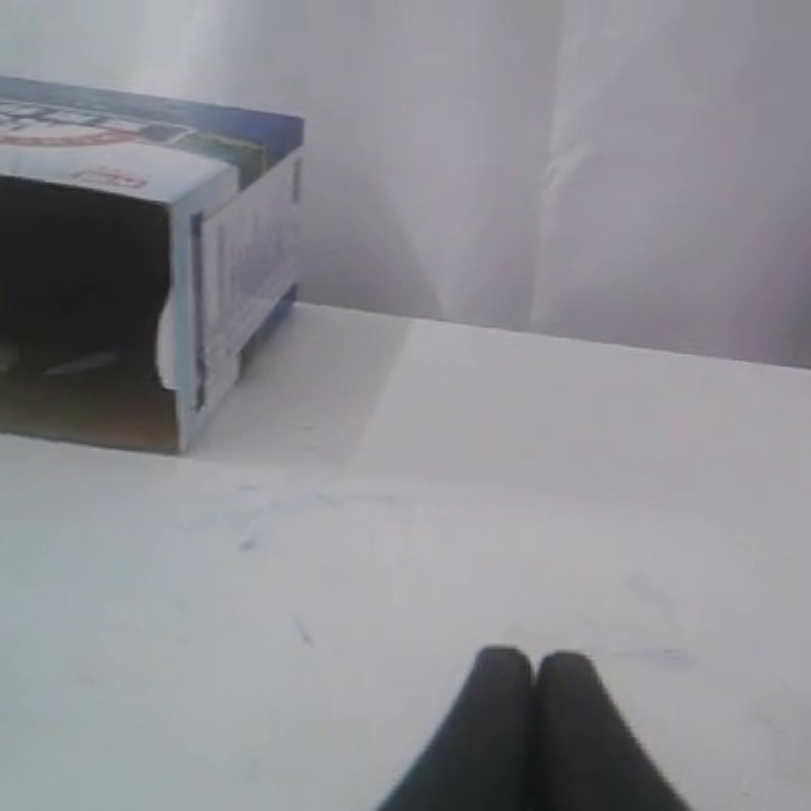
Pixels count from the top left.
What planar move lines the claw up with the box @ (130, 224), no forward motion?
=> 18.1 centimeters left, 0.6 centimeters up
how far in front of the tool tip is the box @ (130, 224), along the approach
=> 37.5 centimeters
